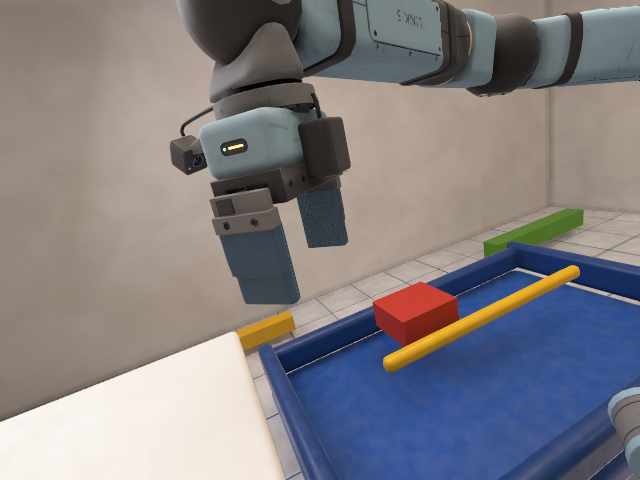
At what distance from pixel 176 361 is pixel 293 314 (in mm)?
1763

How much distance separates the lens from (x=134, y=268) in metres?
1.88

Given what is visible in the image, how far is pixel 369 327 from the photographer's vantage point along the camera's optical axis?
1.37 meters

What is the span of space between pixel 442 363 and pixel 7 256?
214.0 centimetres

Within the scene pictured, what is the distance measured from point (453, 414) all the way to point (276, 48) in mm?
1069

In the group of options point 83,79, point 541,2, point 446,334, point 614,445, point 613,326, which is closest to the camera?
point 614,445

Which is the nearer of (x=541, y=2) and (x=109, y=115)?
(x=109, y=115)

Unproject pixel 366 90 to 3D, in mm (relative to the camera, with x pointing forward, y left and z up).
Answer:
(2232, -325, 1044)

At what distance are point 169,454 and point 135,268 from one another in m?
1.83

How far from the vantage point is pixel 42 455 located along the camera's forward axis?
1.156 ft

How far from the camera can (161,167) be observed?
183.9 centimetres

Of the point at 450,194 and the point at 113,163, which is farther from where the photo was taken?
the point at 450,194

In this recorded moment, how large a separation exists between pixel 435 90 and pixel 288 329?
2063 millimetres

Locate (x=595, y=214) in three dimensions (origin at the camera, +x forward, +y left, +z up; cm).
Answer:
(276.3, -238.1, 22.0)

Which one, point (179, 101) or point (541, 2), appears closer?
point (179, 101)

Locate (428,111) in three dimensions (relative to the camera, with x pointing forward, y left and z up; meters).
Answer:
(2.458, -0.834, 0.988)

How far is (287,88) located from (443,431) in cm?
101.6

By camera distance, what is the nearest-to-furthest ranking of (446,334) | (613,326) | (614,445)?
1. (614,445)
2. (446,334)
3. (613,326)

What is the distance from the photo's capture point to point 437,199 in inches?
104.29

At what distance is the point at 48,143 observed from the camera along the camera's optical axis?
5.337ft

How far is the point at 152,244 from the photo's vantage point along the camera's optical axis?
1.90m

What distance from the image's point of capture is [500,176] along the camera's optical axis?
9.430ft

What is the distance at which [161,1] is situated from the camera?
169.7cm
